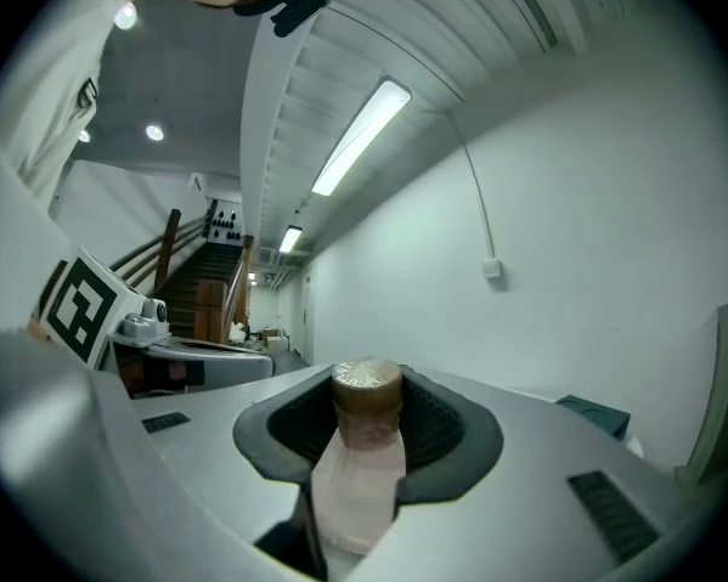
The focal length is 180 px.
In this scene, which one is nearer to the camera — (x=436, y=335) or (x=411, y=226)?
(x=436, y=335)

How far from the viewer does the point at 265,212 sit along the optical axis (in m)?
2.56

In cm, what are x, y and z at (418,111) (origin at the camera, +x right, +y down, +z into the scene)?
(41.5, -137.1, 100.5)

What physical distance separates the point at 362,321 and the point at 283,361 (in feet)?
11.77

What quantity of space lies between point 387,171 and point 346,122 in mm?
648

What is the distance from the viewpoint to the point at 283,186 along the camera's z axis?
1.99 m

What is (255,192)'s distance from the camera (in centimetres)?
172.6

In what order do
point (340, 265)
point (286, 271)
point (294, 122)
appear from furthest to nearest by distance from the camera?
point (286, 271)
point (340, 265)
point (294, 122)

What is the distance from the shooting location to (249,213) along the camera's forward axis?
215.7 centimetres

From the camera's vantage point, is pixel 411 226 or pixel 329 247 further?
pixel 329 247

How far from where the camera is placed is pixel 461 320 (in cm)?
99.0

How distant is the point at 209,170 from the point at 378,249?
5781 millimetres

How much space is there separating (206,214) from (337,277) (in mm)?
4679

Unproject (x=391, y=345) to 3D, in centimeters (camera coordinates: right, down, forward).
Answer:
(23.6, 46.7, 152.6)

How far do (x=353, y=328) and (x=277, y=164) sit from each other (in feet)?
6.65

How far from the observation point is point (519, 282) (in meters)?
0.71

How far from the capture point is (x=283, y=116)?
1035 millimetres

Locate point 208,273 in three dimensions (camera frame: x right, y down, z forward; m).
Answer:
(-3.752, -0.358, 3.670)

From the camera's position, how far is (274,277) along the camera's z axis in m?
5.24

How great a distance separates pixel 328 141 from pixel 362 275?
4.526 feet

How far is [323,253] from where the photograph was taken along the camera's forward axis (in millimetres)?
3260

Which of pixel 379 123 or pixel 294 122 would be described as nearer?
pixel 379 123

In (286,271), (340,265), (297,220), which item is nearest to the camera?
(340,265)
